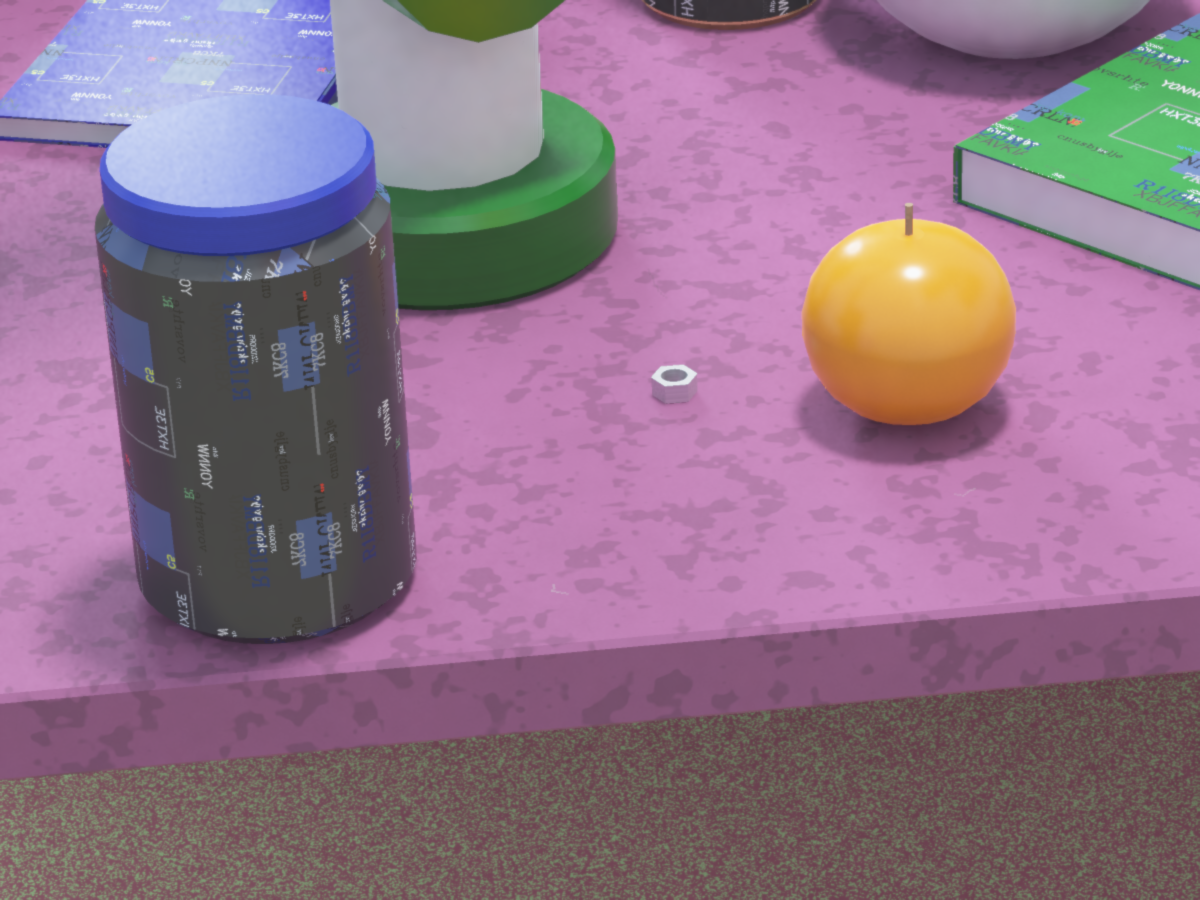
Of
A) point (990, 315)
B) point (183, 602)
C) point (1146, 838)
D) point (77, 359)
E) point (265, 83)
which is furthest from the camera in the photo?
point (1146, 838)

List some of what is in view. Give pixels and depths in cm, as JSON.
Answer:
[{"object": "nut", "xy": [674, 384], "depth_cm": 119.5}]

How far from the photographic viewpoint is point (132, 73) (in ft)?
4.636

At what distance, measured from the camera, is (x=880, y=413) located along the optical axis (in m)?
1.161

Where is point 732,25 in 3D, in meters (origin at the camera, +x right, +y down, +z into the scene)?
(0.051, -0.165, 1.447)

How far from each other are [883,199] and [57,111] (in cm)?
31.1

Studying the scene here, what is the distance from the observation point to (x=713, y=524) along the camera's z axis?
1.133m

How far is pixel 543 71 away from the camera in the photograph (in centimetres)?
142.5

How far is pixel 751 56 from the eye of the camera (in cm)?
142.9

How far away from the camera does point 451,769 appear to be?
2389mm

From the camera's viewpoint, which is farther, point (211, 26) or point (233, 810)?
point (233, 810)

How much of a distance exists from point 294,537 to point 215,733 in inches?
2.56

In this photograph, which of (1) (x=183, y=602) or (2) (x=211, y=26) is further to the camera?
(2) (x=211, y=26)

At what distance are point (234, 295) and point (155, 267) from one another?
0.024 metres

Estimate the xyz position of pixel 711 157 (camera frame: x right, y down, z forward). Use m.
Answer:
(0.040, -0.106, 1.354)

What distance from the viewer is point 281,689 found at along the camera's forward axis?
1075 millimetres

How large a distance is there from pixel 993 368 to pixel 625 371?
0.422 feet

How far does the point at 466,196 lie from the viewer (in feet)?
4.119
